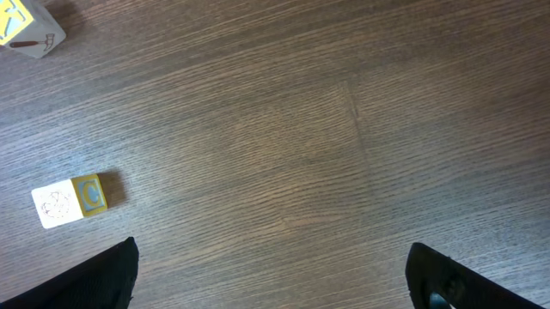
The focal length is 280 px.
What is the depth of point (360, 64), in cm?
21.8
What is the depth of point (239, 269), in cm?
22.5
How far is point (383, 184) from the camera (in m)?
0.221
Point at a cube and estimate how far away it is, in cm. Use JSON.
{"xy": [70, 200], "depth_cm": 19.4}
